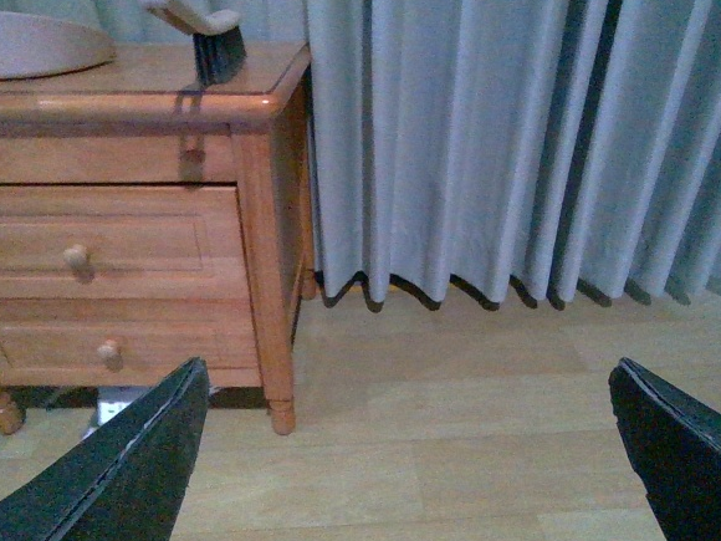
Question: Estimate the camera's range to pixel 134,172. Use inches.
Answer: Roughly 21 in.

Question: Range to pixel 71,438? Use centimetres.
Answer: The camera is 75 cm from pixel 71,438.

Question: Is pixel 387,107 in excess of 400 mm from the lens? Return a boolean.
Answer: True

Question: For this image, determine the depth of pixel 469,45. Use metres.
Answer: Around 0.73 m.

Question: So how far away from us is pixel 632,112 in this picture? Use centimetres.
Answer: Approximately 82 cm.

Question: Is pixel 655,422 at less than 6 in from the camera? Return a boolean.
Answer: True

